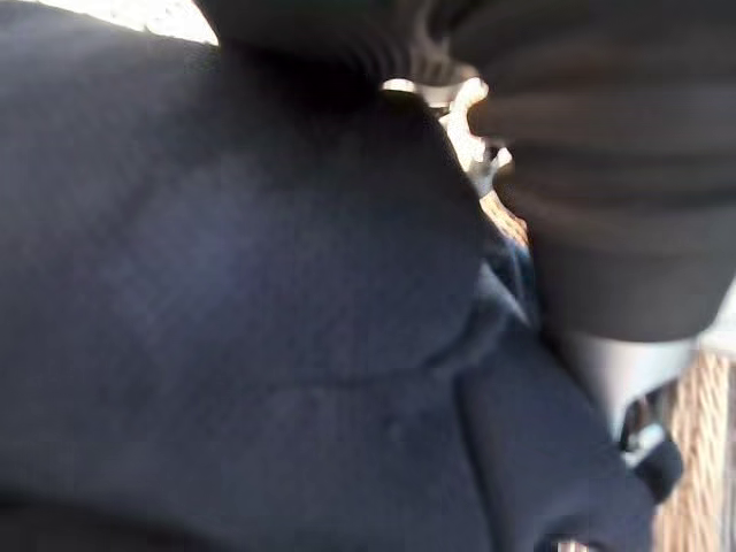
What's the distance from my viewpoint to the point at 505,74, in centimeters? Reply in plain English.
Seen from the camera, the point at 505,74 lies at a depth of 8.2 cm.
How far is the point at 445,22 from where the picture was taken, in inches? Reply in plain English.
The point at 445,22 lies at roughly 2.7 in from the camera.
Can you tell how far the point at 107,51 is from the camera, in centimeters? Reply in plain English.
Looking through the camera, the point at 107,51 is about 11.1 cm away.
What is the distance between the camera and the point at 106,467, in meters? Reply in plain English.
Seen from the camera, the point at 106,467 lies at a depth of 0.077 m.
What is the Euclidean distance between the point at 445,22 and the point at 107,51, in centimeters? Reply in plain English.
The real-world distance between the point at 445,22 and the point at 107,51 is approximately 10.8 cm.
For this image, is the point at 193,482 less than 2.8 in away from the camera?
nope
